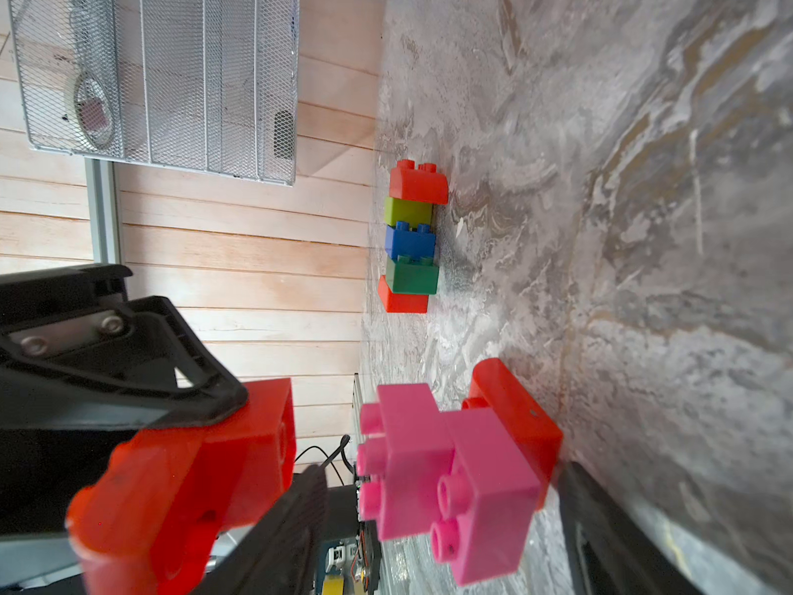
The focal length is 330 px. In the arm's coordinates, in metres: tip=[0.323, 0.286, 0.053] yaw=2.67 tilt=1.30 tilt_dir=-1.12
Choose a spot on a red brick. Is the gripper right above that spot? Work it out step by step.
Red brick: at (514, 413)
Where the gripper would land: (447, 483)
Error right in the picture ≈ -0.011 m, ignoring height (the point only appears right of the landing spot because of the viewpoint)
Error up in the picture ≈ 0.015 m
Picture right, in the arm's axes = (cos(yaw), sin(yaw)) = (cos(2.67), sin(2.67)) = (-0.891, 0.454)
Picture up, in the arm's axes = (-sin(yaw), cos(yaw)) = (-0.454, -0.891)
Move = error right · picture right + error up · picture up = -0.011 · (-0.891, 0.454) + 0.015 · (-0.454, -0.891) = (0.003, -0.018) m
New position = tip + move = (0.323, 0.286) + (0.003, -0.018) = (0.326, 0.268) m
Distance to move = √(0.003² + (-0.018)²) = 0.018 m
Lined up (within 0.02 m)? 0.018 < 0.02, so yes
